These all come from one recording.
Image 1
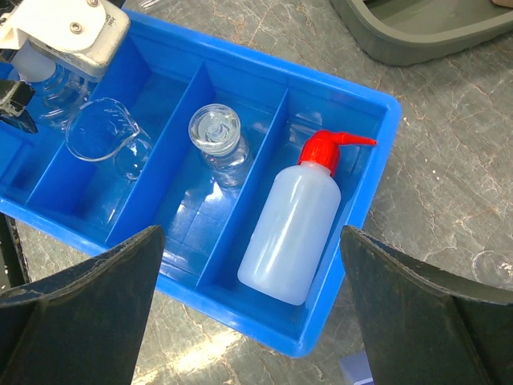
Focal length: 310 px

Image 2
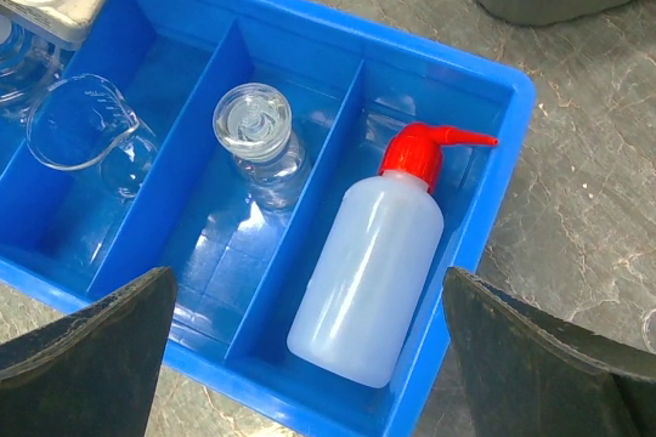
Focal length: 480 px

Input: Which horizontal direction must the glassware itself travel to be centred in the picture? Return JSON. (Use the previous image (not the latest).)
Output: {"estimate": "right"}
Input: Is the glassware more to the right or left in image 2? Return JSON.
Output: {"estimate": "left"}
